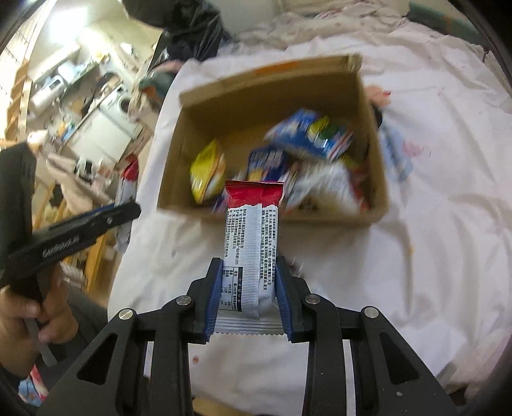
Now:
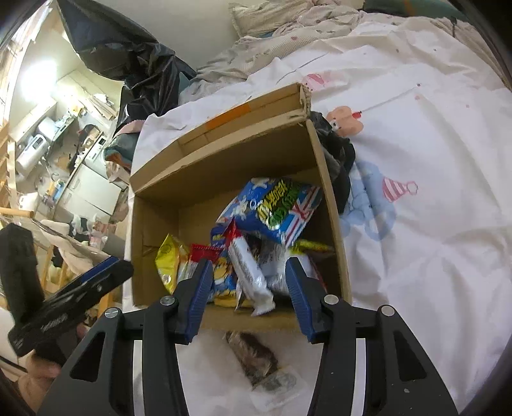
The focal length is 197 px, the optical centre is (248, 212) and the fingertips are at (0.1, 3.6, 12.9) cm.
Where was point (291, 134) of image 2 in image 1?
[343, 81]
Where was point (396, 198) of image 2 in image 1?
[413, 156]
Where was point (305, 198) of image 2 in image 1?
[344, 133]
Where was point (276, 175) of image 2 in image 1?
[322, 110]
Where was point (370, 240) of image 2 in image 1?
[391, 181]
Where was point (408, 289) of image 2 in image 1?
[422, 222]
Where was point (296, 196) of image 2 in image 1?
[337, 130]
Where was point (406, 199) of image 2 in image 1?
[421, 159]
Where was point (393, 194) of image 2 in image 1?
[411, 152]
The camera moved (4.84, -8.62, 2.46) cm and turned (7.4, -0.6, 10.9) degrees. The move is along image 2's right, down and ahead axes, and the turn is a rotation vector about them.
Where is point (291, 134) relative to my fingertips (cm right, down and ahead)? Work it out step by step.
Match in image 1: (343, 81)
Lens distortion: too large to triangulate
Depth ≈ 18.6 cm
Right of the camera ≈ 4.4 cm
Down from the camera ≈ -7.9 cm
Offset = (right, down, depth) - fingertips = (4.4, -7.9, 18.6) - (0.1, 3.6, 12.9) = (4.3, -11.5, 5.7) cm
Would the fingertips close on that exact spot? no
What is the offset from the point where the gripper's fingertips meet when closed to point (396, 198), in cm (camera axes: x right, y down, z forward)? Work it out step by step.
Match in image 1: (413, 156)
Lens distortion: too large to triangulate
Depth ≈ 19.7 cm
Right of the camera ≈ 18.7 cm
Down from the camera ≈ -1.8 cm
Offset = (right, down, depth) - fingertips = (18.7, -1.8, 19.7) - (0.1, 3.6, 12.9) = (18.6, -5.4, 6.8) cm
Would the fingertips close on that exact spot? no
